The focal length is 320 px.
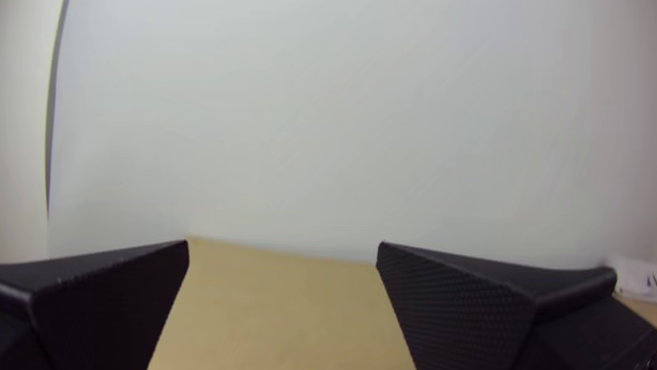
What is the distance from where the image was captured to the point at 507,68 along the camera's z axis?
55.6cm

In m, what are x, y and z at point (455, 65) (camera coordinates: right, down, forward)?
(0.249, -0.220, 0.552)

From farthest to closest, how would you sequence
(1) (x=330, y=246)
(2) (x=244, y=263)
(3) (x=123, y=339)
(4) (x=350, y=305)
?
1. (1) (x=330, y=246)
2. (2) (x=244, y=263)
3. (4) (x=350, y=305)
4. (3) (x=123, y=339)

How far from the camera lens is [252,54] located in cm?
53.5

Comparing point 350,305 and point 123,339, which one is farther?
point 350,305

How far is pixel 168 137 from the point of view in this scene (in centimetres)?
54.8

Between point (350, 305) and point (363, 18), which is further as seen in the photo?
point (363, 18)

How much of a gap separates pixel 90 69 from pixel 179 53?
0.745 ft

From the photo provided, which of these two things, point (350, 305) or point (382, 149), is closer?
point (350, 305)

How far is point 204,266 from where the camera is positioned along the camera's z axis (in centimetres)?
48.3

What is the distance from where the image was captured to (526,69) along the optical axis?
0.558 meters

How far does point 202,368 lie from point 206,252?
0.985 feet

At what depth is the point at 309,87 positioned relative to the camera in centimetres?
54.7

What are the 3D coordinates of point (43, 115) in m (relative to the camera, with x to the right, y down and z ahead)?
(-0.690, -0.163, 0.545)

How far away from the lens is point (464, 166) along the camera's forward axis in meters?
0.578

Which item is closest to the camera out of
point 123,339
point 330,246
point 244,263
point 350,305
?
point 123,339

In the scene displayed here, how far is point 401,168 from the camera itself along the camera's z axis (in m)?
0.573

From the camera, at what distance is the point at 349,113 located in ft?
1.825

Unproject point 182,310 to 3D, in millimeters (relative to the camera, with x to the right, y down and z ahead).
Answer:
(-175, 160, 350)

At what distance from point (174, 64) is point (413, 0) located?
0.477 metres

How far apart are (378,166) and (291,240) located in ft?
0.673

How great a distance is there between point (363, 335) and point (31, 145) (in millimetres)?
857

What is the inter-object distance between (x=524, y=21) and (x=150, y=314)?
2.551 ft
